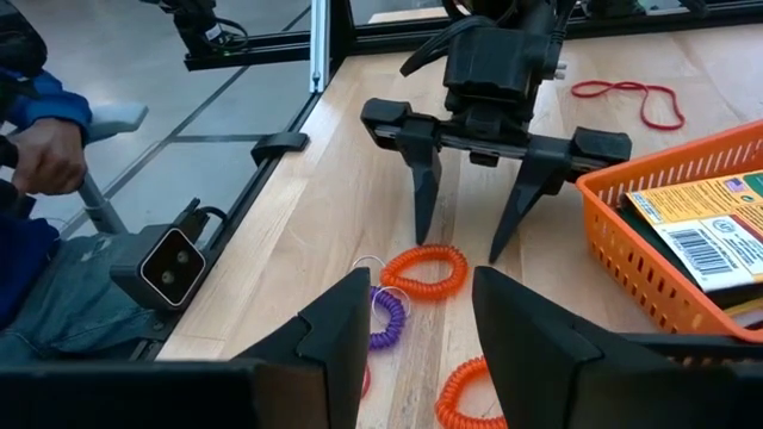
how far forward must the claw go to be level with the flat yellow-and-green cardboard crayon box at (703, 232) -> 92 mm
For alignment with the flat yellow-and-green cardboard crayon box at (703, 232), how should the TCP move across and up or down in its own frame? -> 160 mm right, then 22 mm down
